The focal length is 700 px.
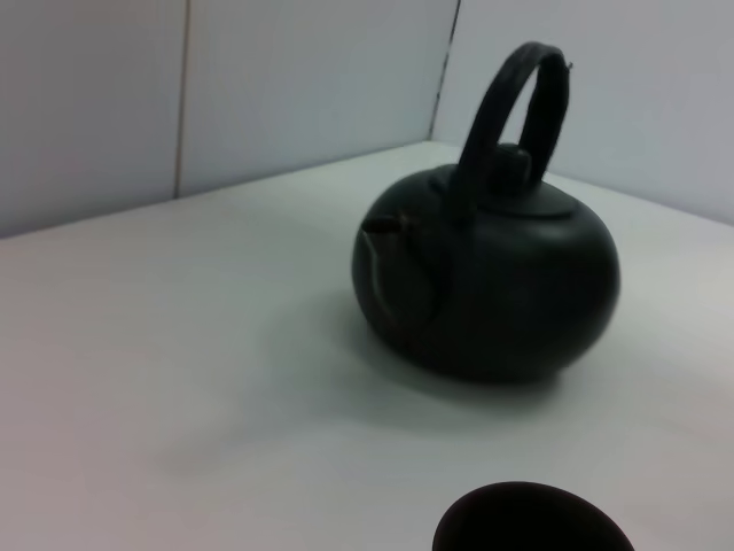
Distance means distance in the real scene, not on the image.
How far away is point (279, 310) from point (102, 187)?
0.163 m

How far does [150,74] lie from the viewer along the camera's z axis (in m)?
0.453

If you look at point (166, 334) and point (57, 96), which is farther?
point (57, 96)

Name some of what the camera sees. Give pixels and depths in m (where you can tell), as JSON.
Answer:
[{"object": "lid knob", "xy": [513, 161], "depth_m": 0.330}, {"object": "teapot", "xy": [487, 288], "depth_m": 0.305}, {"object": "handle", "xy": [548, 101], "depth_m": 0.357}, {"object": "teacup", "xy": [533, 522]}]

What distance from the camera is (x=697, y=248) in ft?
1.992

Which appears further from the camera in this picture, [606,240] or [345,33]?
[345,33]

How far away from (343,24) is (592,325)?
15.41 inches

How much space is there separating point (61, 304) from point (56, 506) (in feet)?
0.467

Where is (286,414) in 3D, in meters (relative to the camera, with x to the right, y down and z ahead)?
(-0.031, 0.058, 0.296)

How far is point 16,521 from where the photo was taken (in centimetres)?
22.3

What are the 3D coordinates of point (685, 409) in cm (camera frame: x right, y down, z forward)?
(16.3, 6.6, 35.3)

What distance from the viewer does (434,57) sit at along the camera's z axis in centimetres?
77.9

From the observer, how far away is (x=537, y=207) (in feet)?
1.066

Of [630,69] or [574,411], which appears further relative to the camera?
[630,69]

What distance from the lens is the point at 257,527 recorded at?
0.778 feet

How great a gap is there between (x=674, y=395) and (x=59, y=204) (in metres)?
0.370

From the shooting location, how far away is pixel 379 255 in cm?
28.5

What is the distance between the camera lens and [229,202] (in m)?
0.526
